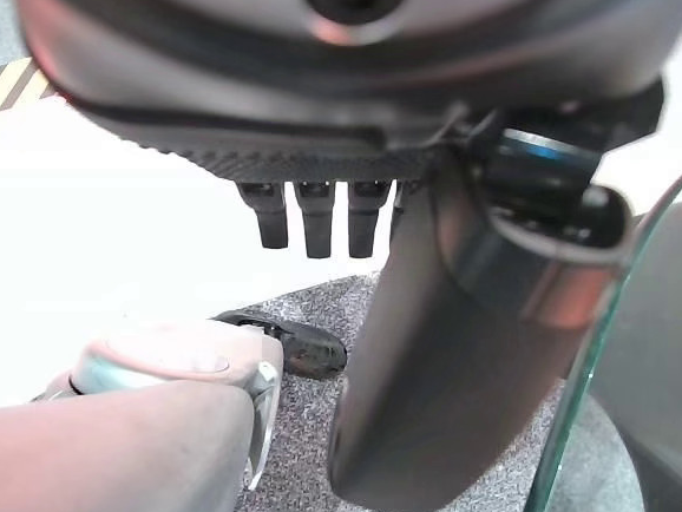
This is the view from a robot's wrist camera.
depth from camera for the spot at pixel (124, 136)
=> 2.5 inches
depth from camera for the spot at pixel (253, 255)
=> 20.4 inches
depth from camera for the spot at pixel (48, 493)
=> 3.4 inches
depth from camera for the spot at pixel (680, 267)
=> 7.6 inches
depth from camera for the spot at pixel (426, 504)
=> 3.6 inches
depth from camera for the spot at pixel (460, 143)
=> 2.3 inches
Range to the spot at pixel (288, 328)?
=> 18.5 inches
